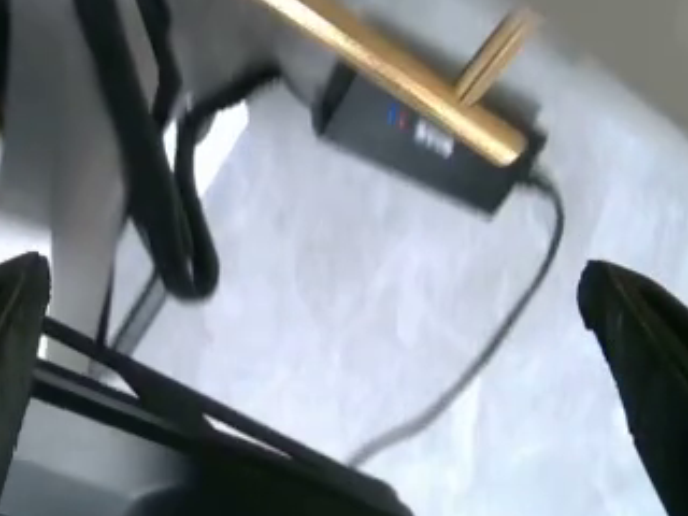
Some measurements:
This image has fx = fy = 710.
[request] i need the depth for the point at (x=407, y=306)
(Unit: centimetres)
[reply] 80.2 centimetres.
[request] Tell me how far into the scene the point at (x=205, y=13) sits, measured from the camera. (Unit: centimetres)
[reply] 60.3 centimetres.
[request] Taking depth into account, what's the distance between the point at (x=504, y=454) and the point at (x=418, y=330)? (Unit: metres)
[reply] 0.257 metres.
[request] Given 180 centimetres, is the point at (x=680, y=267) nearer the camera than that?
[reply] Yes.
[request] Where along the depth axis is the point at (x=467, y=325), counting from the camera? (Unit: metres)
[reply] 0.826 metres.
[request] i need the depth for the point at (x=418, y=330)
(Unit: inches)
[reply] 32.4 inches.
